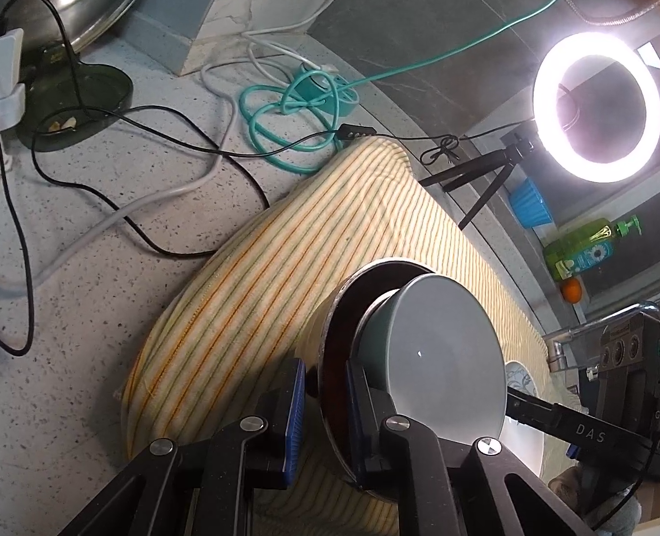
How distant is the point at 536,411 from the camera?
136mm

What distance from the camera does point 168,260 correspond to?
19.4 centimetres

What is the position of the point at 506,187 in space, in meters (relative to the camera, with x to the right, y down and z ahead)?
(0.417, -0.199, 0.604)

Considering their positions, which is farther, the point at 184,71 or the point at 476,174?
the point at 476,174

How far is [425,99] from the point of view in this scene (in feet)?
1.55

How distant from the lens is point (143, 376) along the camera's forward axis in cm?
12.8

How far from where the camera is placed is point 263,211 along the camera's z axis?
0.24 m

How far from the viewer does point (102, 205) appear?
0.17 metres

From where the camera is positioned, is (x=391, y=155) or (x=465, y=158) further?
(x=465, y=158)

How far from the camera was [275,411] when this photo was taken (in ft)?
0.27

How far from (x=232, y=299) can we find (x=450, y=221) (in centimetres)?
36.1

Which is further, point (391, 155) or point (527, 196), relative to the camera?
point (527, 196)

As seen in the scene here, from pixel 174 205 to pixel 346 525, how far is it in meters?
0.28

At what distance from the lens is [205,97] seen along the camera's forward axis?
28.7 cm

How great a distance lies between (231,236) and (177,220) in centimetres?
4.7

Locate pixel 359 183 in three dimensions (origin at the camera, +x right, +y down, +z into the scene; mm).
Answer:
(31, -90, 310)

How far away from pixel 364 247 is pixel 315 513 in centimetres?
22.5

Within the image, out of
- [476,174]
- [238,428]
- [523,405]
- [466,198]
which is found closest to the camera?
[238,428]

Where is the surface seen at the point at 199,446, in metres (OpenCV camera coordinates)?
(-0.037, 0.050, 0.068)

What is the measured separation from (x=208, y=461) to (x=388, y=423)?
0.05 metres

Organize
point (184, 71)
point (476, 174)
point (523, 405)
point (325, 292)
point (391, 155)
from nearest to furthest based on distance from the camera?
1. point (523, 405)
2. point (325, 292)
3. point (184, 71)
4. point (391, 155)
5. point (476, 174)

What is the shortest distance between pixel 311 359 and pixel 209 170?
0.677ft

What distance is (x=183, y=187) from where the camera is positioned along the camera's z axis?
21.0 cm
